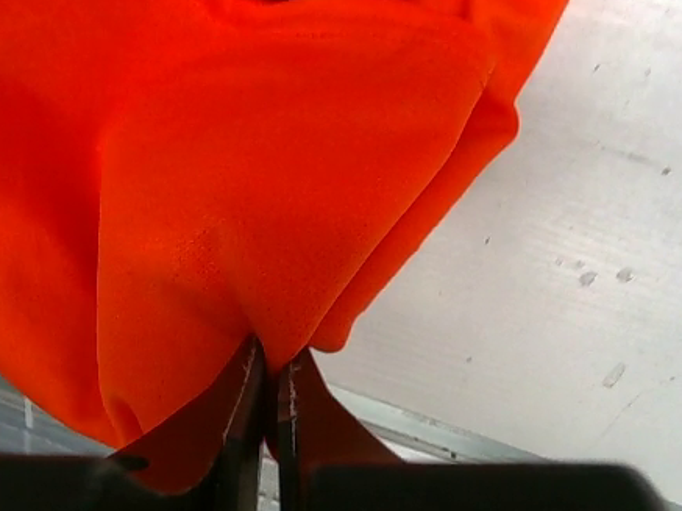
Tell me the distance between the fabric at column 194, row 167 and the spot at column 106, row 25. ~0.082 m
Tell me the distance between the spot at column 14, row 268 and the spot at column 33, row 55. ~0.075 m
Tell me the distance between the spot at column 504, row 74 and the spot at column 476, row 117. ~0.020 m
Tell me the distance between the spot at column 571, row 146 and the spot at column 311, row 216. ~0.164 m
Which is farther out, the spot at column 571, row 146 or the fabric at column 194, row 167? the spot at column 571, row 146
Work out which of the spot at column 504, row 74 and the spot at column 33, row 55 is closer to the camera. the spot at column 33, row 55
